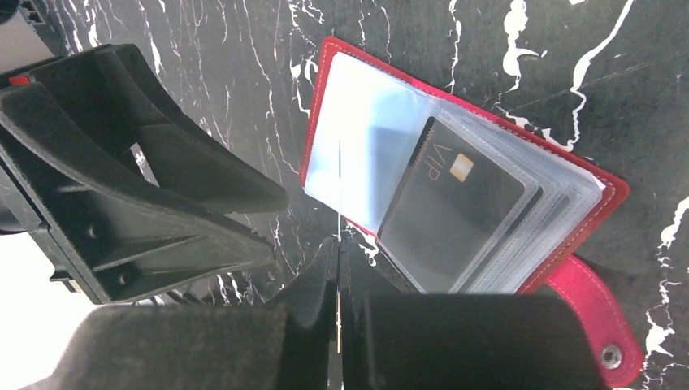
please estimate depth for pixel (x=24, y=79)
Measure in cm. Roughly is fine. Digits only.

14

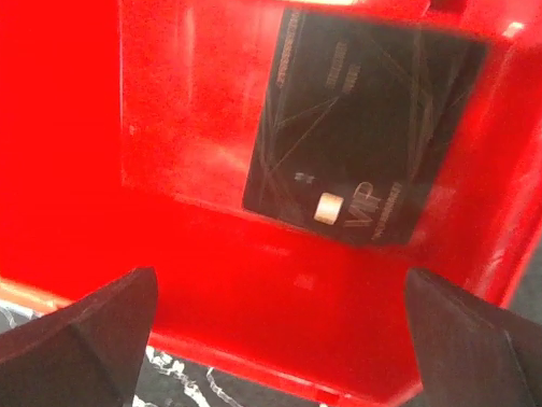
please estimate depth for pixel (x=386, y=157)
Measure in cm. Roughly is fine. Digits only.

17

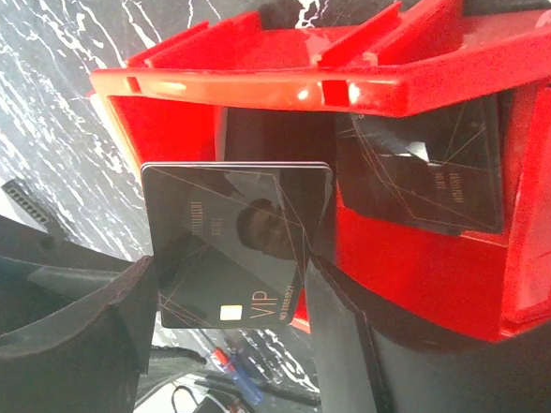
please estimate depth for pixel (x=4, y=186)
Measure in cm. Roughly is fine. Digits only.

77

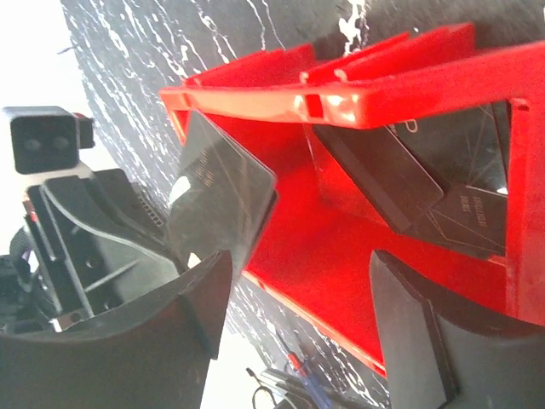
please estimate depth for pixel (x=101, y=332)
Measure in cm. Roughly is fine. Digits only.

7

